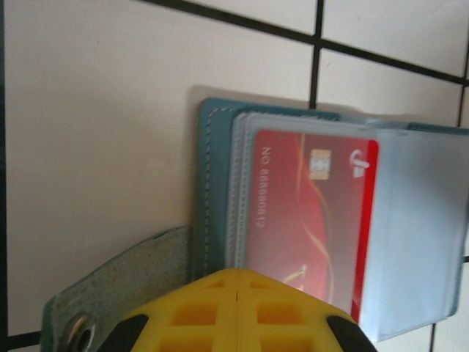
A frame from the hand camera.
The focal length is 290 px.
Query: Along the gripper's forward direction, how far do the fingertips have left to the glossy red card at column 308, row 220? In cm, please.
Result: 2.1 cm.
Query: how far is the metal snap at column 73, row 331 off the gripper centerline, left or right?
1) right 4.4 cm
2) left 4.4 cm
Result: 2) left 4.4 cm
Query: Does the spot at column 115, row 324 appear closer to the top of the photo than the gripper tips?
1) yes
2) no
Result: 2) no
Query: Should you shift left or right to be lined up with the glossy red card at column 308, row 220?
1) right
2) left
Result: 1) right
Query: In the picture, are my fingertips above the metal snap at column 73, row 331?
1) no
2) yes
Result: 2) yes
